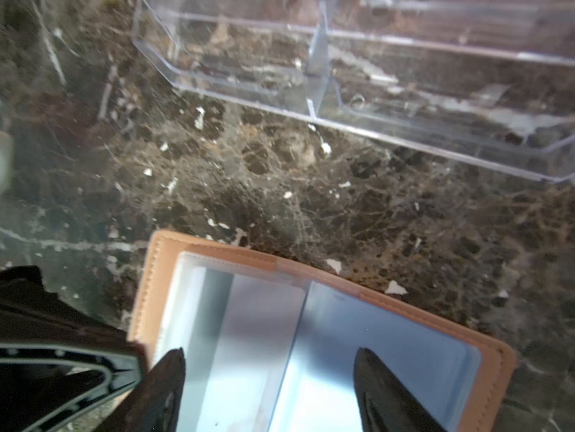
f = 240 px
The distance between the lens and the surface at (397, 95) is 0.116 m.
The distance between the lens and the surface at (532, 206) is 0.102 m.
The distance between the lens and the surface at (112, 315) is 0.165 m.
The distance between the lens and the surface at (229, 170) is 0.140 m.
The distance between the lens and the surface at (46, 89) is 0.193 m.
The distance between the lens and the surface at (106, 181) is 0.169 m.
